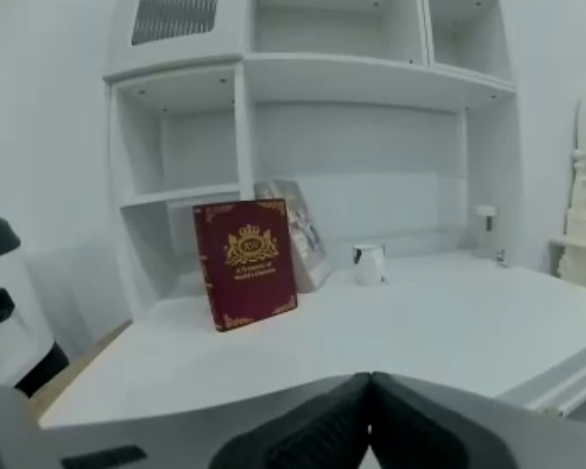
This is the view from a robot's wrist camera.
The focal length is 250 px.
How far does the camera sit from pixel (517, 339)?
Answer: Around 260 mm.
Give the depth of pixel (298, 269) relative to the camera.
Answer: The depth is 597 mm.
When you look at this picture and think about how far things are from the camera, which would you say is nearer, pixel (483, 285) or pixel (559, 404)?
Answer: Pixel (559, 404), by the look of it.
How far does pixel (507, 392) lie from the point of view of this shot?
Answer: Roughly 186 mm from the viewpoint.
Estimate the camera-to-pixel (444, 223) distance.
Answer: About 783 mm.
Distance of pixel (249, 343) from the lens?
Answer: The camera is 413 mm from pixel (249, 343).
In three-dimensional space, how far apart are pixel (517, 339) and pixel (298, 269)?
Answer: approx 467 mm
